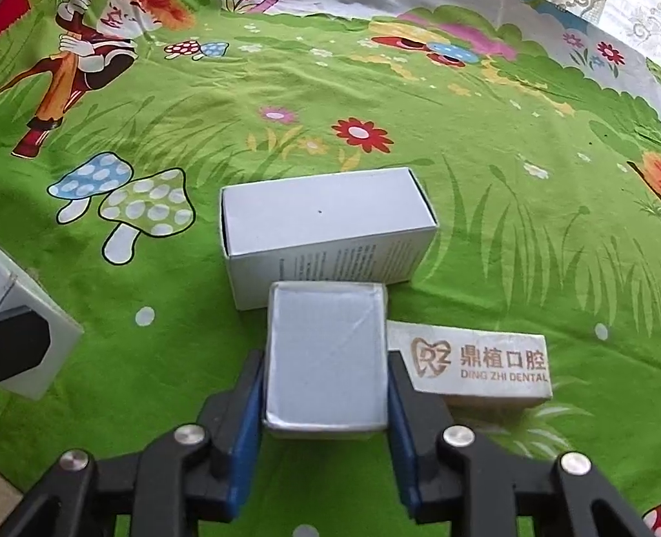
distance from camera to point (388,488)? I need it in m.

0.134 m

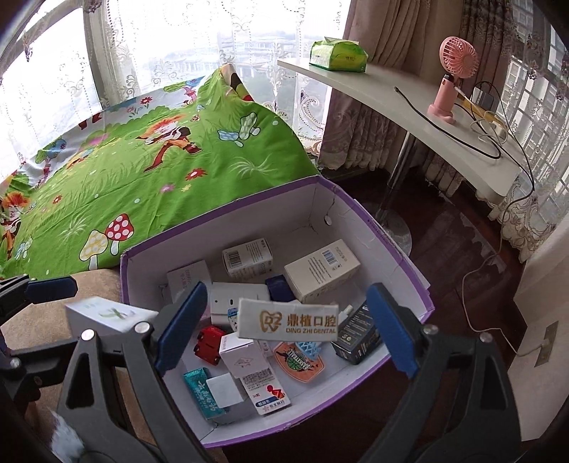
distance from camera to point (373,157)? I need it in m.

1.108 m

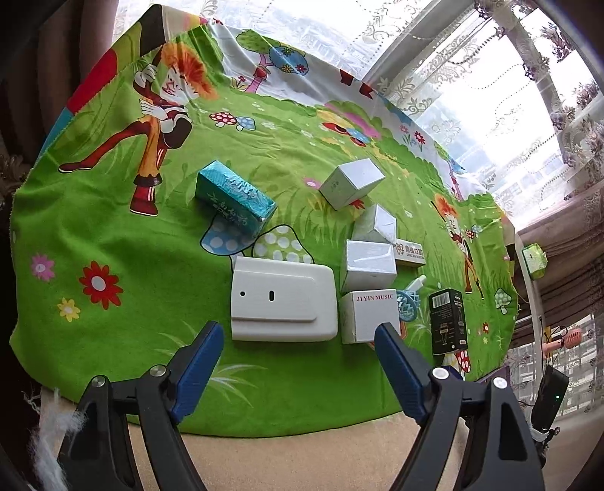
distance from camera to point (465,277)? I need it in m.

0.382 m

